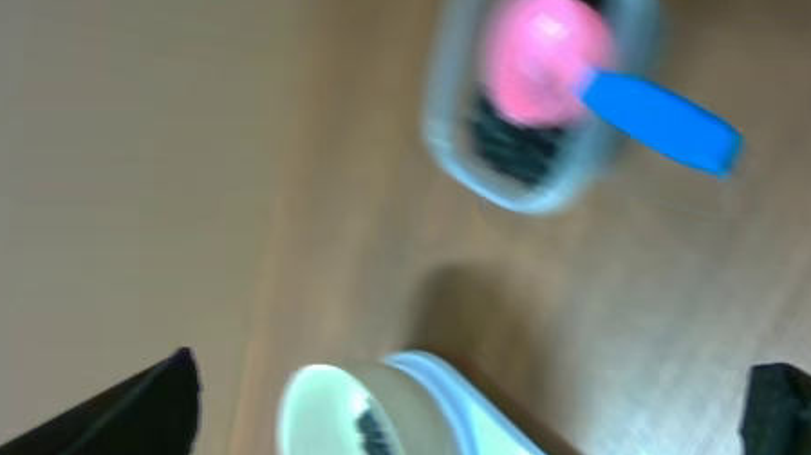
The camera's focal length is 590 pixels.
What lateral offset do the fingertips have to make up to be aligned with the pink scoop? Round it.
Probably 4cm right.
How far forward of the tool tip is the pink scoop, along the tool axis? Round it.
Roughly 25cm.
